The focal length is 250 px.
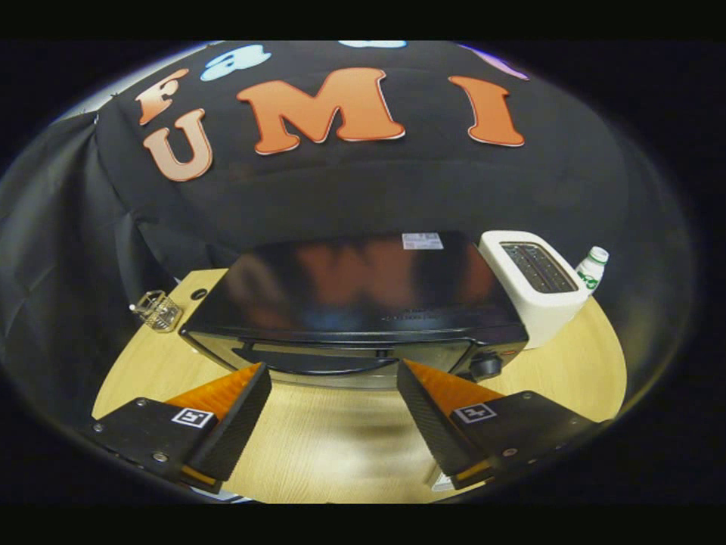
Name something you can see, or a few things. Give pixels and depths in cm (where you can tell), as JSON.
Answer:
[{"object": "white slot toaster", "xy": [538, 284]}, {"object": "black toaster oven", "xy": [356, 303], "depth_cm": 26.0}, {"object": "round knob", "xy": [484, 366], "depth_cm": 21.6}, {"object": "small white bottle", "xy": [591, 269]}, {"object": "dark curved handle", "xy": [326, 367]}, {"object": "wooden table", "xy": [333, 440], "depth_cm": 27.5}]

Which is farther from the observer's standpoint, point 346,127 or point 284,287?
point 346,127

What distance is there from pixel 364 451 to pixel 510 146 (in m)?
0.722

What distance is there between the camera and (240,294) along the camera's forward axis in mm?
290

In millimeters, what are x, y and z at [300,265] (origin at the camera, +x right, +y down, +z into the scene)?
(-86, -12, 336)

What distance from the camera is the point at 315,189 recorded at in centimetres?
56.9

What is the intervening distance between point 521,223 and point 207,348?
0.760 metres

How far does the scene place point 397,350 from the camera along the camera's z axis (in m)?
0.212

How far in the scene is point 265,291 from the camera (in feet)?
0.956

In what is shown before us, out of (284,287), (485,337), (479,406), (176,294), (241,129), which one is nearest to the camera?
(479,406)

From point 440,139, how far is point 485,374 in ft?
1.657

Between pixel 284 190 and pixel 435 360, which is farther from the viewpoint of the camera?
pixel 284 190

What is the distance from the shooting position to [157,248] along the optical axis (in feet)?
2.395

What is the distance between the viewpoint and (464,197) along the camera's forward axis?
0.544 metres

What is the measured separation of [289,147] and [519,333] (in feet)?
1.906

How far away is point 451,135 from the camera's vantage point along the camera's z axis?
0.435m

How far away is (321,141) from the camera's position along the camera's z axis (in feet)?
1.557

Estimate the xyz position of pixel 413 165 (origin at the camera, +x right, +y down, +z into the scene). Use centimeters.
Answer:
(11.9, -27.4, 50.1)
